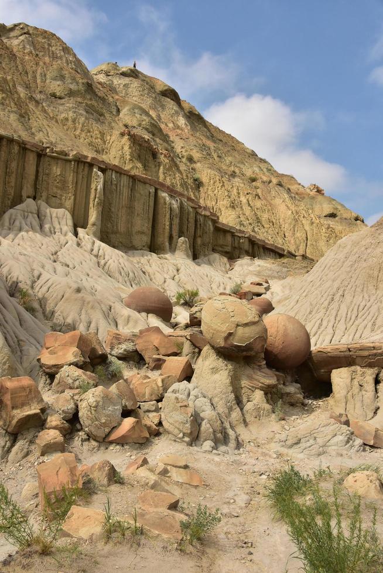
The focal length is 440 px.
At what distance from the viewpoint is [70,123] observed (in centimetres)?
3369

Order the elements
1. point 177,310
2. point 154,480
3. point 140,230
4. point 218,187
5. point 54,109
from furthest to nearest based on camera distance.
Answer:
point 218,187 > point 54,109 > point 140,230 > point 177,310 > point 154,480

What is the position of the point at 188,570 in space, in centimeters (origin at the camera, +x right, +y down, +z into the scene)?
(-3, 236, 364)

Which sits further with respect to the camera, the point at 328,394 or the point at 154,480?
the point at 328,394

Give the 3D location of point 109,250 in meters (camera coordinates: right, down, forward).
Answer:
(-4.05, -1.77, 21.59)

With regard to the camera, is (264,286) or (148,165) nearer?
(264,286)

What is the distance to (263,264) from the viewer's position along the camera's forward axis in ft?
96.9

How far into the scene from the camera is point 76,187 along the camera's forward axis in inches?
893

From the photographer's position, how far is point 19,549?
3.62m

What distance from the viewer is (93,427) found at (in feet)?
21.7

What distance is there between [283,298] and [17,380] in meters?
12.0

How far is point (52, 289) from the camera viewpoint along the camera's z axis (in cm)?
1457

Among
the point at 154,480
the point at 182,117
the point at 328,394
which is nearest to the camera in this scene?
the point at 154,480

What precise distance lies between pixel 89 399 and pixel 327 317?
25.0ft

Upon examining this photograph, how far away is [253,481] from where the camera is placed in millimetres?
5930

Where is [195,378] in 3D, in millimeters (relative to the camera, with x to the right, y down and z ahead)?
(86, 1794, 8586)

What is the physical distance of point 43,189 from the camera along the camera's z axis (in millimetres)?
22094

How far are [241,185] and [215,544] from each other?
4189 cm

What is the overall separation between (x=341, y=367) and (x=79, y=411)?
5496mm

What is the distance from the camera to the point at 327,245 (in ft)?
135

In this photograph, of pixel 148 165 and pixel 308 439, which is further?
pixel 148 165

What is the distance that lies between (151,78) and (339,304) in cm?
5236

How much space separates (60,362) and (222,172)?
129 feet
